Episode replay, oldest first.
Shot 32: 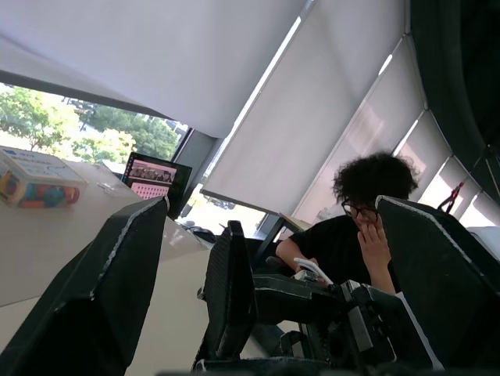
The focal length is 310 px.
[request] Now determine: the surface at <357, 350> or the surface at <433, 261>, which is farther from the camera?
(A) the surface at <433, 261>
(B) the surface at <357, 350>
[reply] (B)
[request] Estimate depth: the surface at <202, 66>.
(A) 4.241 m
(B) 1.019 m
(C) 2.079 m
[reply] (B)
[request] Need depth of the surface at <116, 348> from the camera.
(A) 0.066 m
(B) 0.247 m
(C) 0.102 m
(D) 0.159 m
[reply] (A)
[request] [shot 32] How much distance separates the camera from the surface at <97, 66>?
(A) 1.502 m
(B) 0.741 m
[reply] (B)
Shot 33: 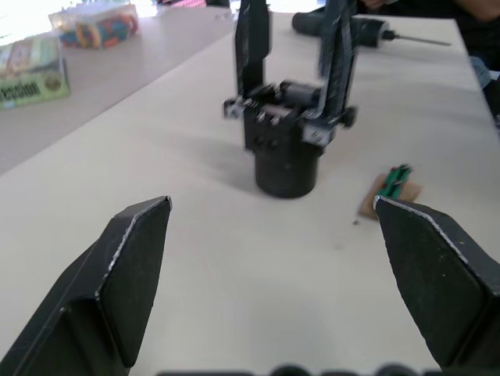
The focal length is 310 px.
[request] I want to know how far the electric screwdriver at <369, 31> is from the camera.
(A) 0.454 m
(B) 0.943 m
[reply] (A)
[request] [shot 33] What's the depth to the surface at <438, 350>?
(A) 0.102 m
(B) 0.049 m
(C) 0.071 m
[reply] (C)
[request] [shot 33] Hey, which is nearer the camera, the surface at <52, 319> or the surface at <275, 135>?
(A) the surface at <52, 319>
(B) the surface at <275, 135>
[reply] (A)
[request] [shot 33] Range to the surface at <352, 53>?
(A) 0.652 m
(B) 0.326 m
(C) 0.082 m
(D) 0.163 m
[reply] (D)
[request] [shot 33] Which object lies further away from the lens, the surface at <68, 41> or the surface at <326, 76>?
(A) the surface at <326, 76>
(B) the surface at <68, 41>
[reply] (B)
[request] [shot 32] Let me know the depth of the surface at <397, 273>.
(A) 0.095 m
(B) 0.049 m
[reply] (A)
